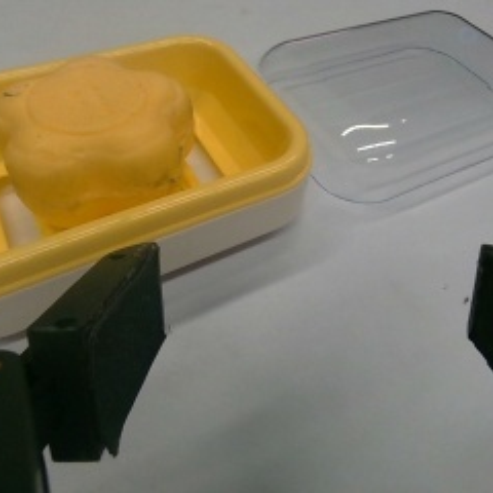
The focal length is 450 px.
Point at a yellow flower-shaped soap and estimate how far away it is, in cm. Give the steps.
Pixel: (89, 126)
Edge pixels: (7, 166), (190, 104)
Span in pixels = √((190 − 7)² + (166 − 104)²) = 193 px
Physical span ≈ 6.0 cm
Distance from the camera = focal length × physical span ÷ span in pixels = 450 × 6.0 ÷ 193 = 14.0 cm
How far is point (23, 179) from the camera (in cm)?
12.7
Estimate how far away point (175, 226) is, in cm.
13.2
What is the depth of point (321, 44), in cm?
26.2
